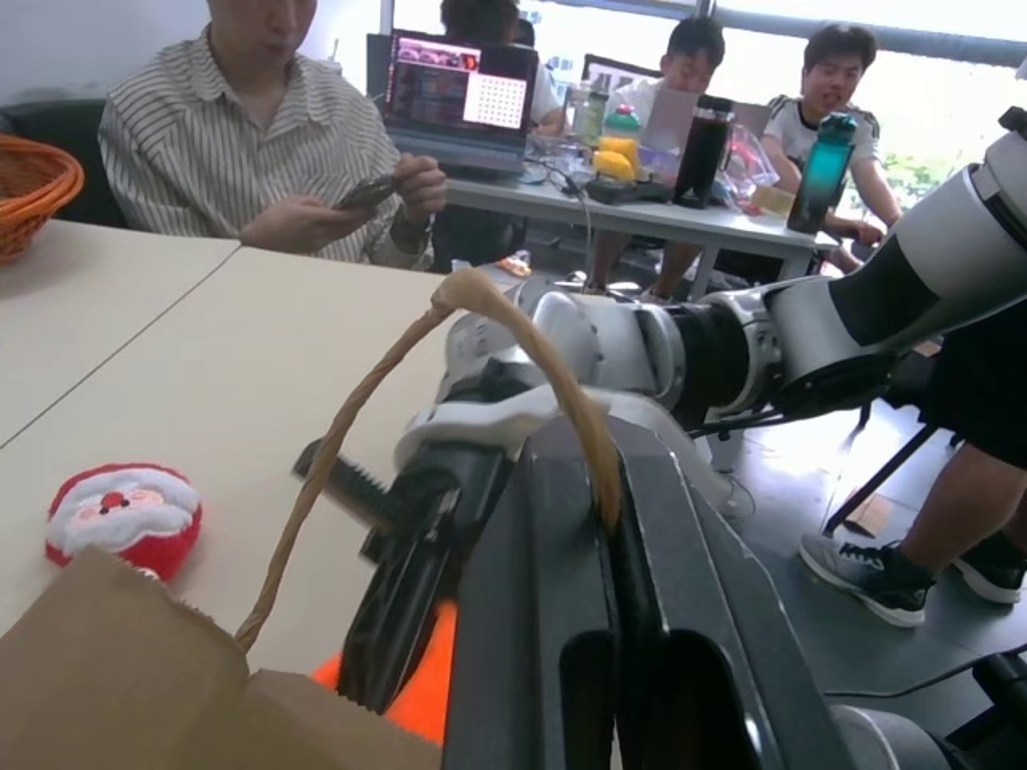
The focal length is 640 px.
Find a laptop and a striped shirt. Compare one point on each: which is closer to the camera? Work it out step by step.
Laptop: at (458, 103), depth ~ 120.3 cm
Striped shirt: at (194, 169), depth ~ 87.5 cm
Comparison: 87.5 < 120.3
Closer: striped shirt
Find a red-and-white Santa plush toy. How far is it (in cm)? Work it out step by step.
Pixel: (133, 509)
Edge pixels: (51, 507), (197, 527)
Size in pixels = sqrt((197 - 51)**2 + (527 - 507)**2) = 147 px
Actual size ~ 7.1 cm
Depth = focal length * actual size / size in pixels = 640 * 7.1 / 147 = 30.9 cm
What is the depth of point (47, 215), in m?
0.612
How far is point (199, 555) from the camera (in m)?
0.334
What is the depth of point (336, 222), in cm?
92.0
